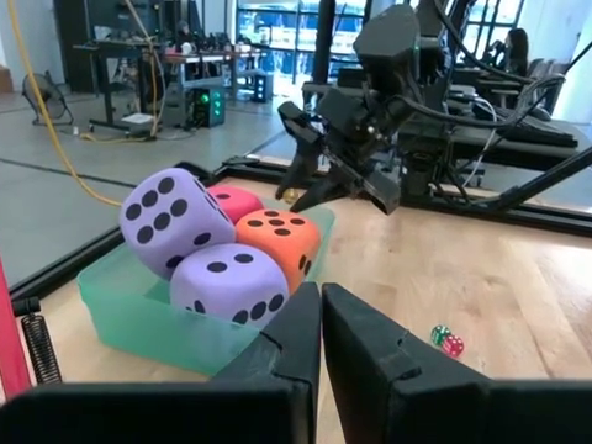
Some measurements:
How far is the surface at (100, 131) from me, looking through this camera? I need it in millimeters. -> 4074 mm or so.
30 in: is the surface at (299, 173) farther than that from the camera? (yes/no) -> No
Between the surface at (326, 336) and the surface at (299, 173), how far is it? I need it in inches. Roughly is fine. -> I get 16 in.
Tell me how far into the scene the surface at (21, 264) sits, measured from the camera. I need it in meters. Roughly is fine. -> Estimated at 1.89 m.
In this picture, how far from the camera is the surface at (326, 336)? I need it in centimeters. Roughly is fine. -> That's 9 cm.
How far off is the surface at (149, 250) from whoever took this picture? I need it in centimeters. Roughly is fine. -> The camera is 34 cm from the surface at (149, 250).
